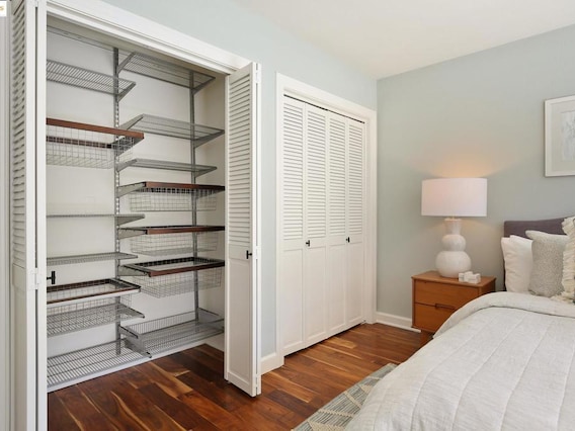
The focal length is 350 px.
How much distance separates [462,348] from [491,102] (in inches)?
98.6

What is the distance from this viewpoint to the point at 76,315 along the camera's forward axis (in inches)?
94.6

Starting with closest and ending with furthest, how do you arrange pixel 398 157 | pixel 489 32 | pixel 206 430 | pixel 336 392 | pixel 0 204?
pixel 0 204 < pixel 206 430 < pixel 336 392 < pixel 489 32 < pixel 398 157

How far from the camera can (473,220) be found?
319 cm

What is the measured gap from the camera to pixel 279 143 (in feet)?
8.94

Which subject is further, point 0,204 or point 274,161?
point 274,161

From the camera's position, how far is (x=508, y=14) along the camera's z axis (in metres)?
2.54

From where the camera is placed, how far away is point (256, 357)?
87.7 inches

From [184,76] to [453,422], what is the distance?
297cm

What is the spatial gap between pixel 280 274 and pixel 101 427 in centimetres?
148

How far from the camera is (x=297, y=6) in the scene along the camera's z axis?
2414 mm

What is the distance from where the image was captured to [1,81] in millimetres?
1576

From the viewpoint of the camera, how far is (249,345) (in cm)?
224

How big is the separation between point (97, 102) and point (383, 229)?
2859 millimetres

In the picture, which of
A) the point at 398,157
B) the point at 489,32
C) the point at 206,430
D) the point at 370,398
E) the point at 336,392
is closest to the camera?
the point at 370,398

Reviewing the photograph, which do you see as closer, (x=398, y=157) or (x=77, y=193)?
(x=77, y=193)

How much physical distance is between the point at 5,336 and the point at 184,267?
3.92 ft

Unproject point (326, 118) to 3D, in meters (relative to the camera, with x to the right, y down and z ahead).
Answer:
(0.36, -0.89, 3.28)

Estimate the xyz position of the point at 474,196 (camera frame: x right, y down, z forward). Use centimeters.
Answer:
(143, -14, 275)

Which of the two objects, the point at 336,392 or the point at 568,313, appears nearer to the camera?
the point at 568,313

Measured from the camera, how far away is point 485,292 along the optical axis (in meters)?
2.81

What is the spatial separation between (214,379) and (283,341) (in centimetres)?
63

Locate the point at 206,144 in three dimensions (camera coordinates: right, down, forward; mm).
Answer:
(-741, -647, 3198)
